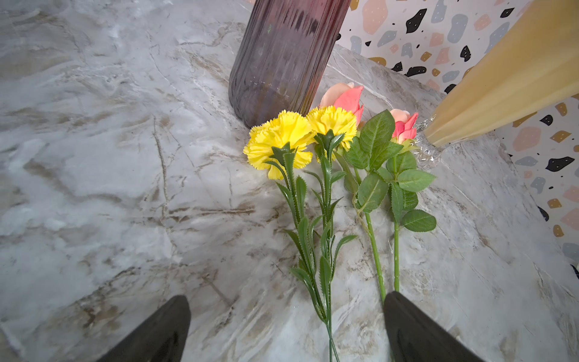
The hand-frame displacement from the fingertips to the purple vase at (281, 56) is 0.4 centimeters to the left, 10.5 centimeters up and 16.0 centimeters forward.
